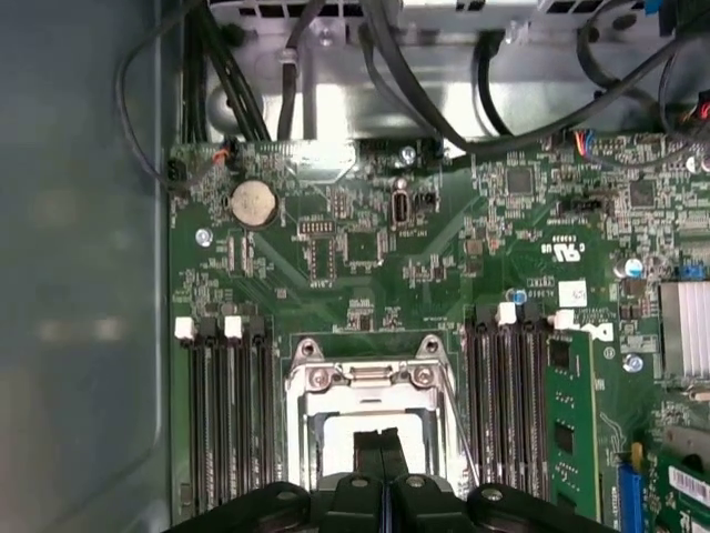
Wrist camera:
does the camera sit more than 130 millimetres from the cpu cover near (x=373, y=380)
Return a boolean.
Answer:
True
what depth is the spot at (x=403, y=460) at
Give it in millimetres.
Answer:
About 131 millimetres.
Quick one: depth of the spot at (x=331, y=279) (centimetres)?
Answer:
About 20.1 centimetres.
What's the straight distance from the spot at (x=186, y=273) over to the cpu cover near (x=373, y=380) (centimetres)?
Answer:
About 9.7 centimetres.
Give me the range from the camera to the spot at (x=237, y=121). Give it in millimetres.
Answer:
About 215 millimetres.
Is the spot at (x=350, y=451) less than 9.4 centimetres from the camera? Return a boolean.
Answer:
False
